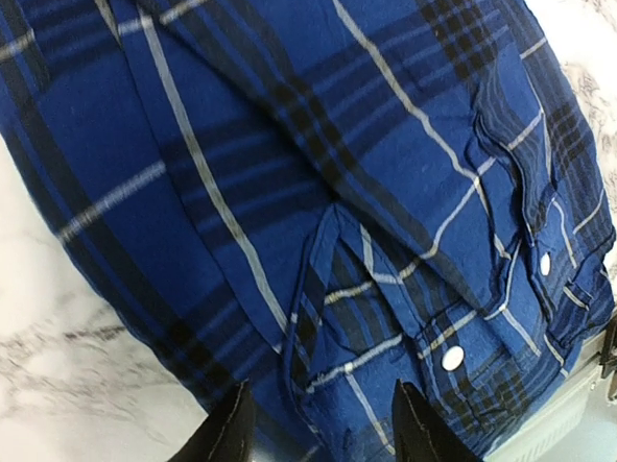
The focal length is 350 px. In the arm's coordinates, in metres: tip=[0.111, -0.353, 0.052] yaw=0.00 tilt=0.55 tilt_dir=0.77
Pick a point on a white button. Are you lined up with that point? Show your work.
White button: pixel (453, 358)
Where the gripper would land: (288, 360)
Gap right in the image ≈ 0.079 m
Gap up in the image ≈ -0.017 m
Image right, in the arm's axes = (cos(yaw), sin(yaw)) = (cos(0.00), sin(0.00)) = (1.000, 0.000)
Image up, in the arm's axes = (-sin(yaw), cos(yaw)) = (0.000, 1.000)
Move = gap right × image right + gap up × image up = 0.079 × (1.000, 0.000) + (-0.017) × (0.000, 1.000) = (0.079, -0.017) m
Target = tip + move = (0.111, -0.353) + (0.079, -0.017) = (0.190, -0.370) m
Distance to move = √(0.079² + (-0.017)²) = 0.081 m
Lined up (within 0.02 m)? 0.081 ≥ 0.02, so no
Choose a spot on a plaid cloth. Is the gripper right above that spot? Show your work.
Plaid cloth: pixel (316, 170)
Where the gripper would land: (288, 360)
Gap right in the image ≈ 0.010 m
Gap up in the image ≈ 0.067 m
Image right, in the arm's axes = (cos(yaw), sin(yaw)) = (cos(0.00), sin(0.00)) = (1.000, 0.000)
Image up, in the arm's axes = (-sin(yaw), cos(yaw)) = (0.000, 1.000)
Move = gap right × image right + gap up × image up = 0.010 × (1.000, 0.000) + 0.067 × (0.000, 1.000) = (0.010, 0.067) m
Target = tip + move = (0.111, -0.353) + (0.010, 0.067) = (0.121, -0.286) m
Distance to move = √(0.010² + 0.067²) = 0.068 m
Lined up (within 0.02 m)? 0.068 ≥ 0.02, so no
